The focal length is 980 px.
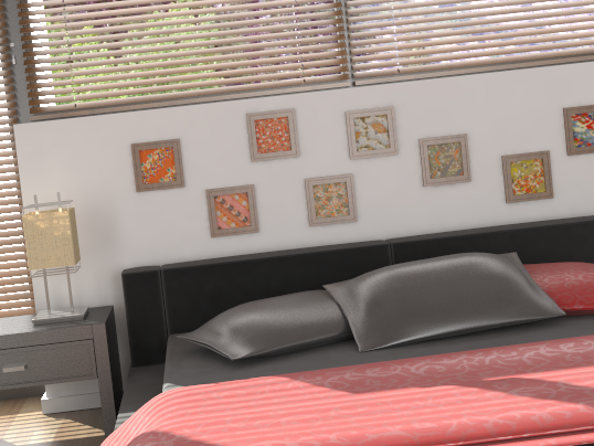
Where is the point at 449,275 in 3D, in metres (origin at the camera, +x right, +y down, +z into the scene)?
(0.52, 0.18, 3.42)

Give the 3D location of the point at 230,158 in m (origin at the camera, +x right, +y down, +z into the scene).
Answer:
(-0.28, -0.27, 4.02)

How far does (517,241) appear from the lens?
399 centimetres

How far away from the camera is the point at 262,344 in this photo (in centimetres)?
323

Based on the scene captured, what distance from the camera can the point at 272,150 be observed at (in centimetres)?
403

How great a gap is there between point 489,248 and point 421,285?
0.70 m

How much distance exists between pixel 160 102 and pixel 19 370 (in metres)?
1.34

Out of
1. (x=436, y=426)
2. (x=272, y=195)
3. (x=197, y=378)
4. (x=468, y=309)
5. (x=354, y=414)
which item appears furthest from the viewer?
(x=272, y=195)

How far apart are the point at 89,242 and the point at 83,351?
565mm

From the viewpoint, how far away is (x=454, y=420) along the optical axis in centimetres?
227

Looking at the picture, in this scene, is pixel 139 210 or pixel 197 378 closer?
pixel 197 378

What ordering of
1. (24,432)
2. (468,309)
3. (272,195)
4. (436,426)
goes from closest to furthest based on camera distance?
(436,426), (468,309), (24,432), (272,195)

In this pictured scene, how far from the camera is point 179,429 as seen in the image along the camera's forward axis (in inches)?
94.2

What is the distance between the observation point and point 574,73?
4.15 metres

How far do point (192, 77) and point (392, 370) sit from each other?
1.90 metres

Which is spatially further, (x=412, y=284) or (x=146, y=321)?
(x=146, y=321)

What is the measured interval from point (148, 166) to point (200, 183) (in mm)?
225

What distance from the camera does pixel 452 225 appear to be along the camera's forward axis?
415 cm

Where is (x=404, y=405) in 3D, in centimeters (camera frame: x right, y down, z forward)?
(26, 44, 243)

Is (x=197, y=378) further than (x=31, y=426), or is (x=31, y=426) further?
(x=31, y=426)

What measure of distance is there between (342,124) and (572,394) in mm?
1913

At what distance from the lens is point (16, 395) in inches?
170

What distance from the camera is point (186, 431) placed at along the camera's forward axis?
2.38 metres
